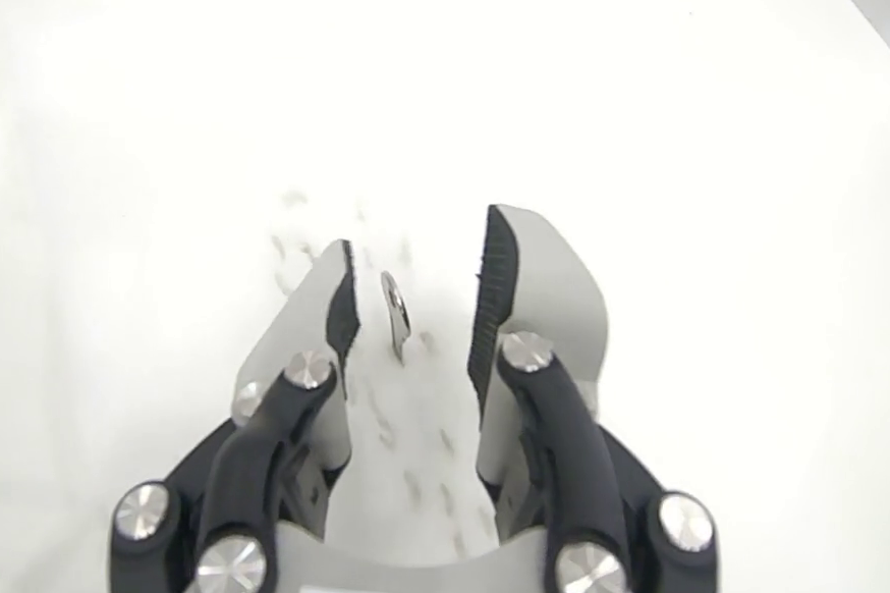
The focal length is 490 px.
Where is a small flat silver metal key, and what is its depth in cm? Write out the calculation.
Position in the image: (396, 323)
Edges: (390, 274), (403, 345)
Size in pixels = sqrt((403 - 390)**2 + (345 - 274)**2) = 72 px
Real size ~ 2.2 cm
Depth = focal length * real size / size in pixels = 490 * 2.2 / 72 = 15.0 cm
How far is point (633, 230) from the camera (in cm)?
17.1
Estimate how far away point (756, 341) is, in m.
0.163
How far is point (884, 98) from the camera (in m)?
0.217
